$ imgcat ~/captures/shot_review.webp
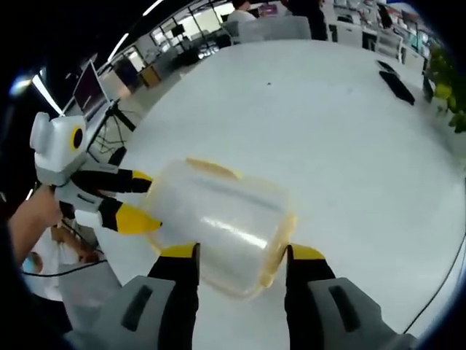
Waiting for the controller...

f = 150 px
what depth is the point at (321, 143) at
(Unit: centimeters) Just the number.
21.5
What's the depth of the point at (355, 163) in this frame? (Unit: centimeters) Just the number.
18.1
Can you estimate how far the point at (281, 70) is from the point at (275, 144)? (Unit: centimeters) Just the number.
29.6
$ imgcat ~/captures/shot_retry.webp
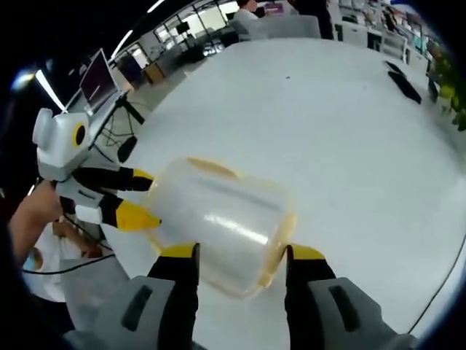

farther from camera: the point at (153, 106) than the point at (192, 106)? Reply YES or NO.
YES
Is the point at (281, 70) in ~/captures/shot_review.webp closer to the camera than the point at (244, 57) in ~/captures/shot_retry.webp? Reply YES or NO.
YES
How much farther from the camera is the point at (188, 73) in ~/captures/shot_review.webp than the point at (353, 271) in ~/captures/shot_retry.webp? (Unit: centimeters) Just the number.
50.0
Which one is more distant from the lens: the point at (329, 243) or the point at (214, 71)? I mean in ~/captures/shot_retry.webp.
point at (214, 71)
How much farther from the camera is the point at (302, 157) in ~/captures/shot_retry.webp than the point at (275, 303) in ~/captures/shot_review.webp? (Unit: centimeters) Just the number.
8.0
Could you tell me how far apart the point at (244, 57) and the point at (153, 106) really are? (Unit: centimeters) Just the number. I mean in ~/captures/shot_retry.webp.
286.6
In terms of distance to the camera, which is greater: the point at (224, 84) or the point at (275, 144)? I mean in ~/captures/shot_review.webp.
point at (224, 84)
